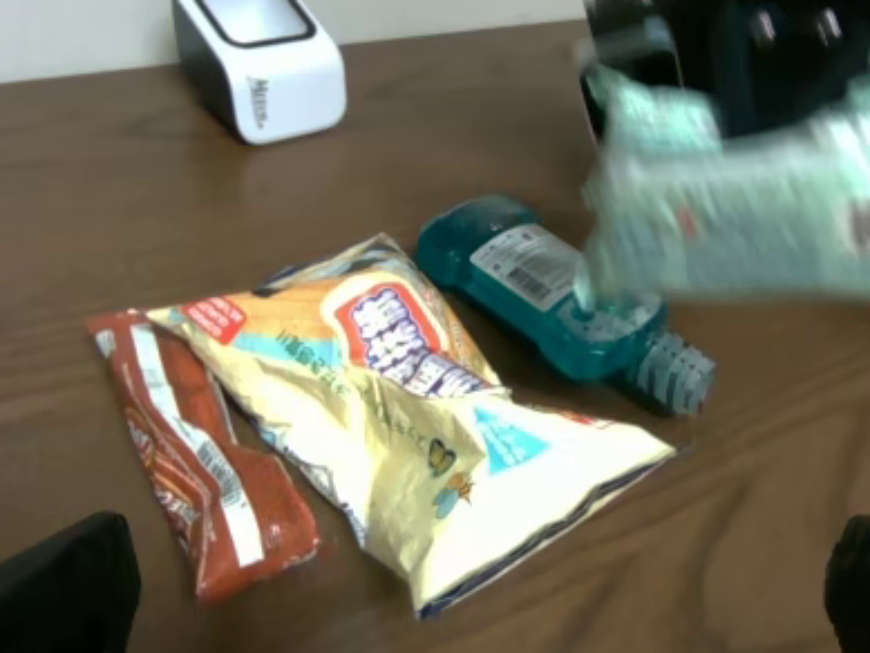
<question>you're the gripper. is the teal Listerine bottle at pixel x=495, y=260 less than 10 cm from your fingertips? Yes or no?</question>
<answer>No.</answer>
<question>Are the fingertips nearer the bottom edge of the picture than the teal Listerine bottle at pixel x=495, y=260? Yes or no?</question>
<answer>Yes.</answer>
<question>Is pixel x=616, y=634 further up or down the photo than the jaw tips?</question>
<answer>Down.</answer>
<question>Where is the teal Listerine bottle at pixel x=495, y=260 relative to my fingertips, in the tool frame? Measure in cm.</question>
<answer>Right: 1.0 cm; down: 8.1 cm; forward: 28.8 cm.</answer>
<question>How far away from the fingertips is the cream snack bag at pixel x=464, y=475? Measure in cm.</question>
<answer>About 15.2 cm.</answer>
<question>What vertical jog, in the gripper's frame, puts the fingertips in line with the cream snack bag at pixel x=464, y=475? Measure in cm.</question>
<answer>Down: 8.9 cm.</answer>
